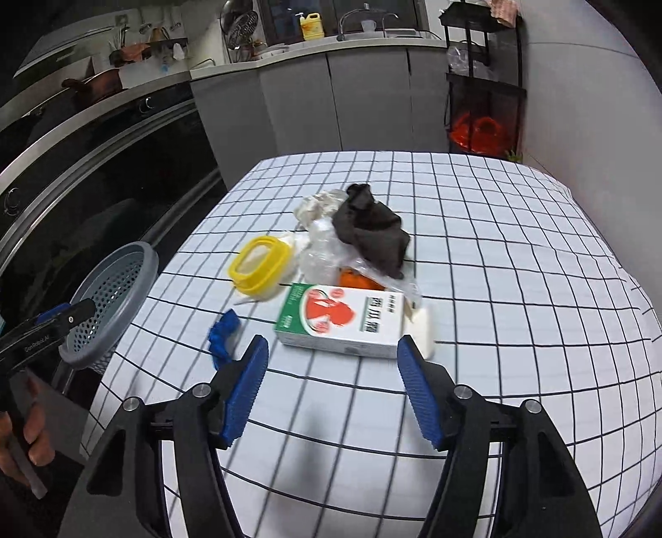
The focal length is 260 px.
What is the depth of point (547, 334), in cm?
17.0
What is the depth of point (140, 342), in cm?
23.8
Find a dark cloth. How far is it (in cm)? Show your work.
Position in the image: (364, 223)
Edges: (343, 203), (405, 252)
Size in pixels = sqrt((405 - 343)^2 + (252 - 203)^2) = 79 px
Physical size: about 7.2 cm
Depth = focal length * physical size / size in pixels = 260 * 7.2 / 79 = 23.7 cm
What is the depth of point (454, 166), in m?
0.407
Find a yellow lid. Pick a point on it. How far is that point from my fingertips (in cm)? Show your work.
Where the fingertips would meet: pixel (334, 352), depth: about 12.9 cm
Yellow lid: pixel (256, 270), depth: about 24.1 cm
Ahead = object depth - fingertip depth = 24.1 - 12.9 = 11.2 cm
Right of the fingertips: about -7.5 cm
Down from the fingertips: about -4.9 cm
Straight-line distance = sqrt(ahead^2 + right^2 + down^2) = sqrt(11.2^2 + (-7.5)^2 + (-4.9)^2) = 14.3 cm
